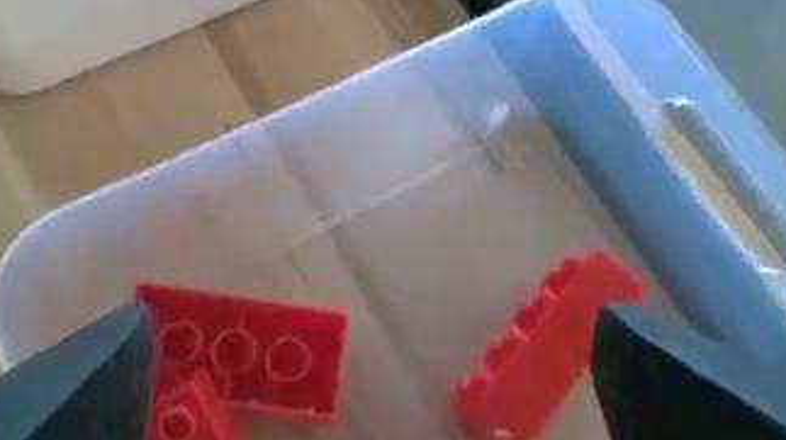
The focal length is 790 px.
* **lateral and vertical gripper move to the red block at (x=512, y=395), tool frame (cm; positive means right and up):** 5, -7
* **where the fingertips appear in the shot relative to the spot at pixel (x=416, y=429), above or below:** above
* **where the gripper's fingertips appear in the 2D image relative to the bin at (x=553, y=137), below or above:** below
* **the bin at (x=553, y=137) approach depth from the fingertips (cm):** 19
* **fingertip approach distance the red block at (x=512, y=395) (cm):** 10
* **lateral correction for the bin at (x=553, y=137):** right
